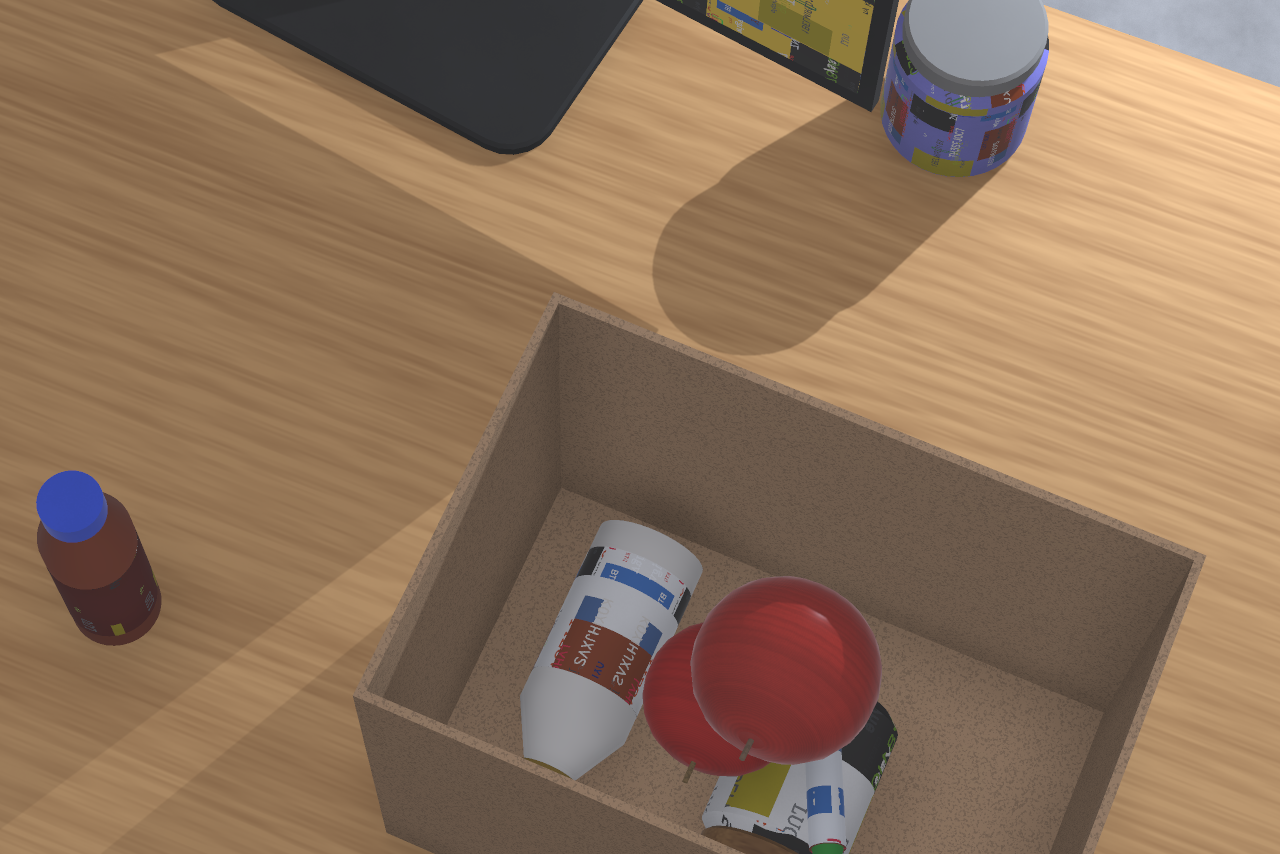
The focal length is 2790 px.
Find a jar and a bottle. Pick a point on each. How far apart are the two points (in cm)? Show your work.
Jar: at (963, 82), depth: about 139.7 cm
Bottle: at (96, 559), depth: about 127.8 cm
Difference across the image: about 47.2 cm
Depth difference = 139.7 - 127.8 = 11.9 cm
Distance = sqrt(difference across the image^2 + depth difference^2) = sqrt(47.2^2 + 11.9^2) = 48.7 cm
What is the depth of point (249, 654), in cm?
137.5
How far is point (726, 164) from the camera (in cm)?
148.7
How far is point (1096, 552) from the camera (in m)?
1.204
